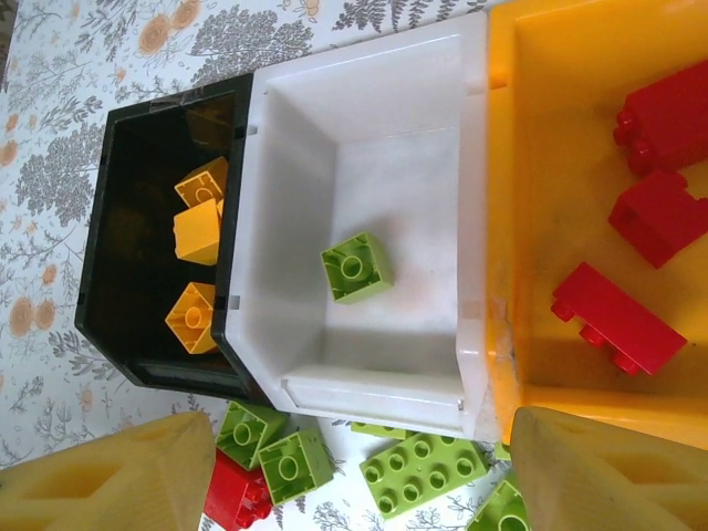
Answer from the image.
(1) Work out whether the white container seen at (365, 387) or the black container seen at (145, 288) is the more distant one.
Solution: The black container.
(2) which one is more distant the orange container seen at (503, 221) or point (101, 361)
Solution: Point (101, 361).
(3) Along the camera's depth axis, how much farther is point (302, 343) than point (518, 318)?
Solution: Around 83 mm.
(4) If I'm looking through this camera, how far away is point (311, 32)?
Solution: Around 320 mm.
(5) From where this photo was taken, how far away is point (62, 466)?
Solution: Around 69 mm.
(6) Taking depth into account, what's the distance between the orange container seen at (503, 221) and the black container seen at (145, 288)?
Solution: Around 242 mm.
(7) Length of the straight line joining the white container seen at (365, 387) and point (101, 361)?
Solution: Around 270 mm.
